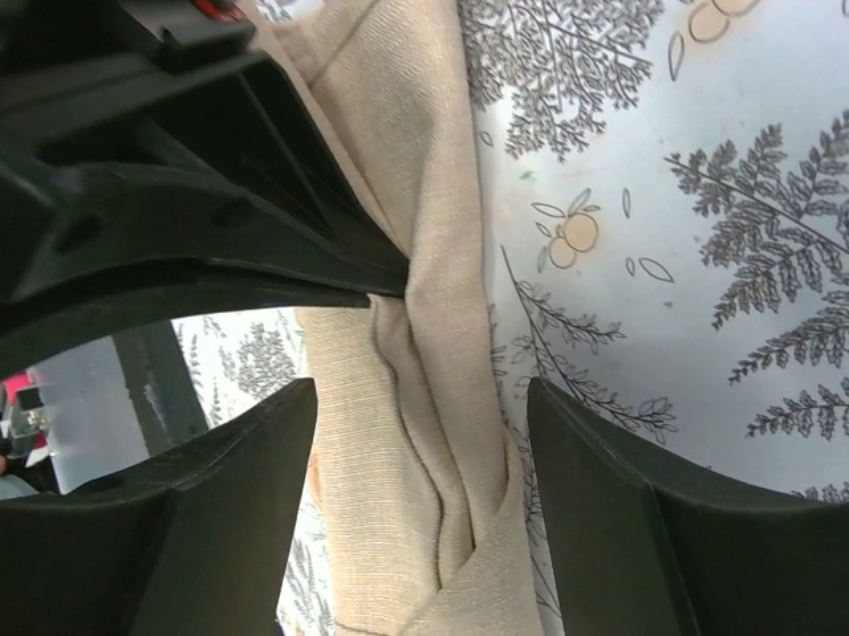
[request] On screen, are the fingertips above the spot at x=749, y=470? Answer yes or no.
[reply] Yes.
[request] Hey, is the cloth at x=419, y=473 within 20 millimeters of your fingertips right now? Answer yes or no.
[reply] No.
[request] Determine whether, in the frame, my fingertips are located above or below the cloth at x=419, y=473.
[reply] Above.
